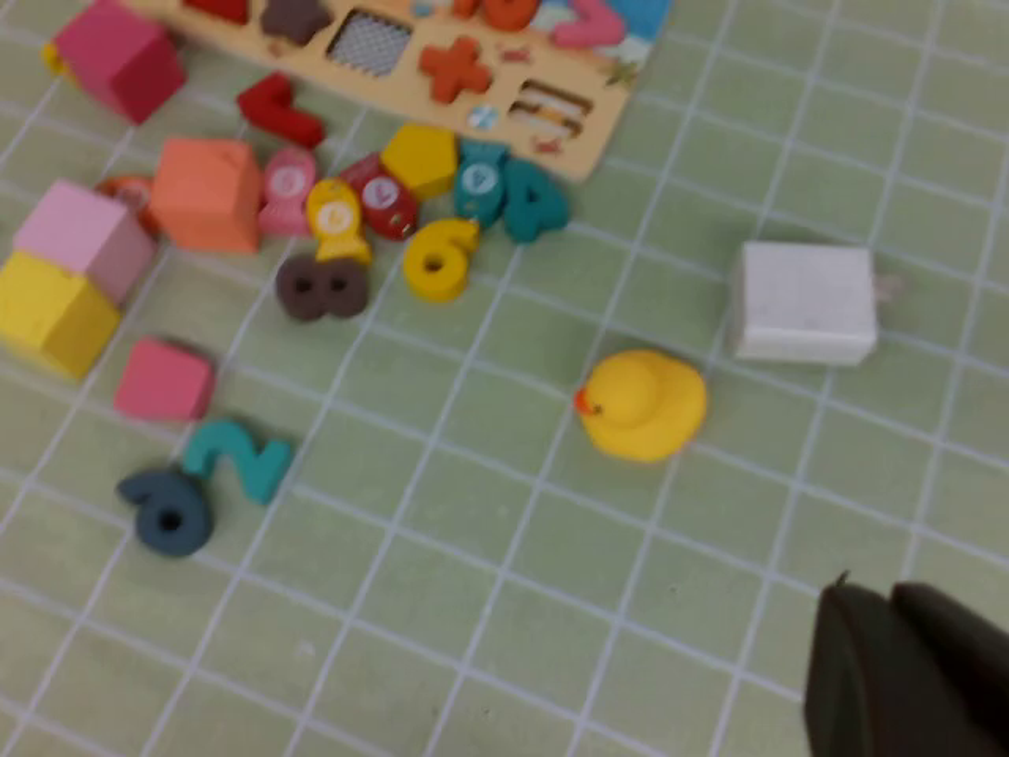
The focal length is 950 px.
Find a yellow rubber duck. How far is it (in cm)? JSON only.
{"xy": [644, 404], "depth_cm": 38.4}
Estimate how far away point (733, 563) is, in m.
0.40
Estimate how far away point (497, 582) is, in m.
0.39
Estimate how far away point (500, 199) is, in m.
0.45
